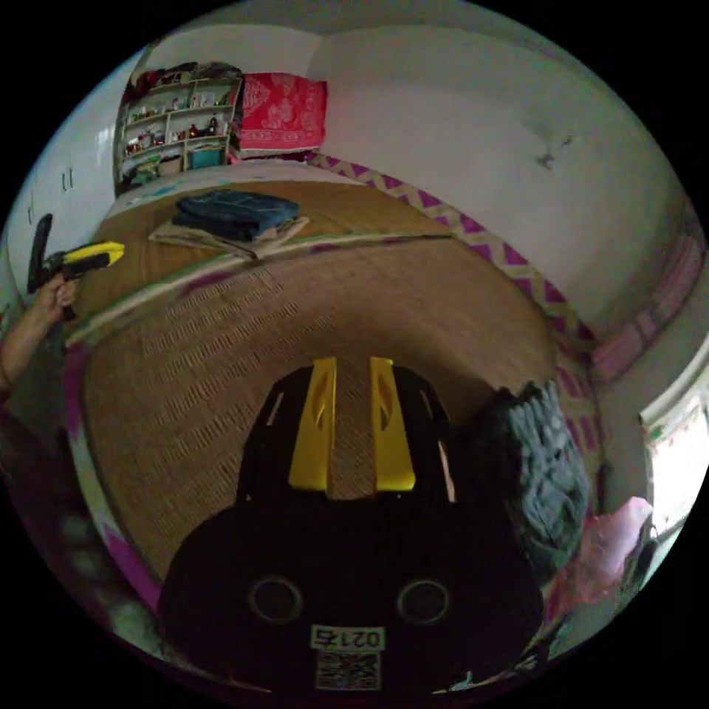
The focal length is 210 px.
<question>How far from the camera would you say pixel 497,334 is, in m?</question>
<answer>0.672</answer>
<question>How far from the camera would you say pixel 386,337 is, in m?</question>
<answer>0.488</answer>
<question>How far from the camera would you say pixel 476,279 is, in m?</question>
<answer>0.912</answer>
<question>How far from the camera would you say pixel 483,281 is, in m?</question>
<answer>0.930</answer>
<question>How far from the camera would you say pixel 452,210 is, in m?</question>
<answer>1.290</answer>
